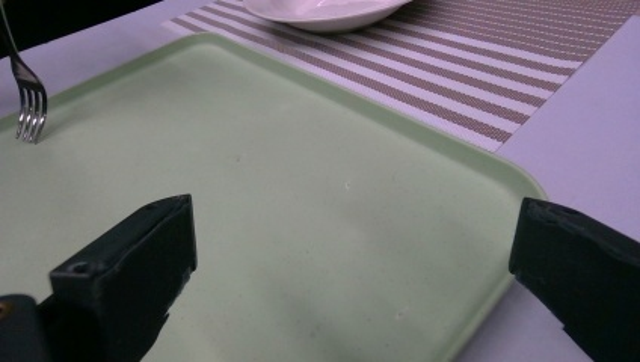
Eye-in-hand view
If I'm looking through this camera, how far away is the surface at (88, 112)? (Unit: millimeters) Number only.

299

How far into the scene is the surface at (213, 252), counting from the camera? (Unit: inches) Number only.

6.8

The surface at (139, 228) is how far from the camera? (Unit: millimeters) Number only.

66

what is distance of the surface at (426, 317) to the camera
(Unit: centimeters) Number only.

13.5

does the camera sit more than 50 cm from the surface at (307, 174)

nope

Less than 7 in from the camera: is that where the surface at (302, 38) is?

nope

